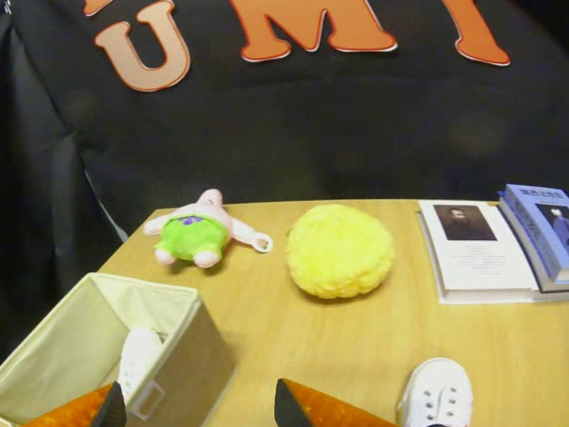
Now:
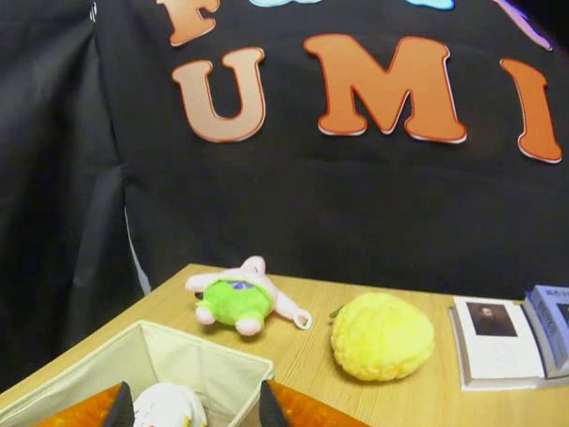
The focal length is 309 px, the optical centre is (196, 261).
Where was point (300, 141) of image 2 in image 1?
[229, 74]
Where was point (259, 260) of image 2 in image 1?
[214, 192]
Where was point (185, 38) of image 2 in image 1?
[97, 7]
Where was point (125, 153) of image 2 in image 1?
[71, 122]
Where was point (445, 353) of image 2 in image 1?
[415, 263]
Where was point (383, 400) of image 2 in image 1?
[351, 319]
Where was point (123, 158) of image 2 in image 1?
[71, 127]
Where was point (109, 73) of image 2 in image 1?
[36, 54]
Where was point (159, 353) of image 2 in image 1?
[114, 300]
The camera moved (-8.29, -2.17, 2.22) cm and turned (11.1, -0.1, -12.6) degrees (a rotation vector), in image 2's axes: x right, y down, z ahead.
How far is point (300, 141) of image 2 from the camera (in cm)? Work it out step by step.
Match in image 1: (229, 74)
Lens distortion: too large to triangulate
Estimated depth ≈ 71.2 cm
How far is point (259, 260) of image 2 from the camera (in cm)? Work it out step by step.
Match in image 1: (214, 192)
Lens distortion: too large to triangulate
Estimated depth ≈ 73.9 cm
